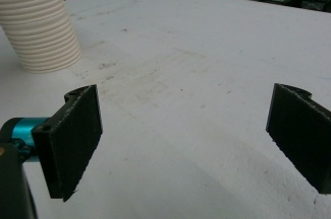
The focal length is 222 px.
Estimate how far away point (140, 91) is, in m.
0.22
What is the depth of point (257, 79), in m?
0.22
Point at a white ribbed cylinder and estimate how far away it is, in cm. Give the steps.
Pixel: (38, 29)
Edges: (5, 34), (67, 12)
Apparent size = sqrt((67 - 5)**2 + (34 - 12)**2) = 66 px
Physical size ~ 6.9 cm
Distance = focal length * physical size / apparent size = 222 * 6.9 / 66 = 23.2 cm
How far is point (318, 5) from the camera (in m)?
1.23
